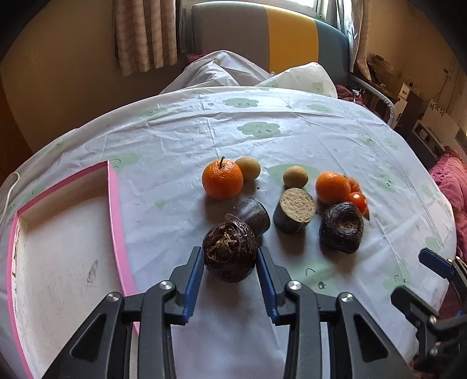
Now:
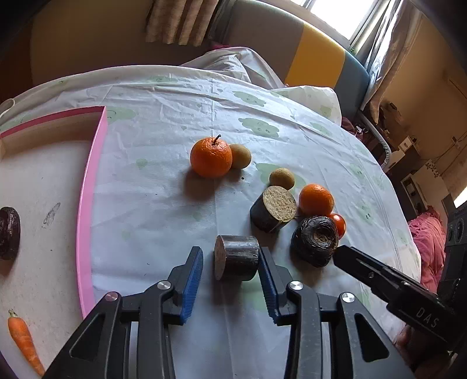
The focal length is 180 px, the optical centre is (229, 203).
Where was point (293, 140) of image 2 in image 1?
[296, 131]
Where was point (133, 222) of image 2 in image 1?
[169, 260]
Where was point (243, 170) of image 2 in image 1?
[256, 179]
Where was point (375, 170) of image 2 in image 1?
[383, 131]
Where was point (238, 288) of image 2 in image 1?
hidden
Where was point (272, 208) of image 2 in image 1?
[292, 213]
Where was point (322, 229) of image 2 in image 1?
[345, 216]
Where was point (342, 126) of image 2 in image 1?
[339, 96]
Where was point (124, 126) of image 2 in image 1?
[132, 171]
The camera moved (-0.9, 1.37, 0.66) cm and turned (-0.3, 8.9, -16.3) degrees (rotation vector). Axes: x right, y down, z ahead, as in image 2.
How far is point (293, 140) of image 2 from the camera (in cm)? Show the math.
Match in image 1: (296, 131)
Lens distortion: too large to triangulate
Depth ≈ 26.0 cm
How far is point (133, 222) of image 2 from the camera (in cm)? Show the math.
Match in image 1: (169, 260)
Lens distortion: too large to triangulate
Depth ≈ 12.2 cm
